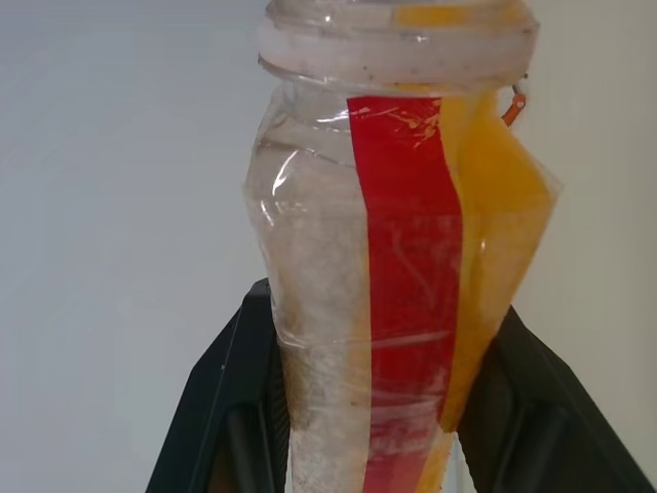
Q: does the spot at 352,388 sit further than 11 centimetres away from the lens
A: No.
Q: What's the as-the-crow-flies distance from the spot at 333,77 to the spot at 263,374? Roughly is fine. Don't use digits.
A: Five centimetres.
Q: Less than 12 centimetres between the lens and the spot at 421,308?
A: Yes.
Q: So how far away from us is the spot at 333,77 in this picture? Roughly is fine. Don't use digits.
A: Six centimetres.
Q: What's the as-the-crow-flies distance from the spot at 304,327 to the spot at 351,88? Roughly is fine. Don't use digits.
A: Four centimetres.
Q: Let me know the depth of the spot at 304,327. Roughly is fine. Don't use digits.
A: Six centimetres.
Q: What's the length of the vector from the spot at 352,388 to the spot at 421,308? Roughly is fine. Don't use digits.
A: Two centimetres.
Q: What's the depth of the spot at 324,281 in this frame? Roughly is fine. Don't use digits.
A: Six centimetres.
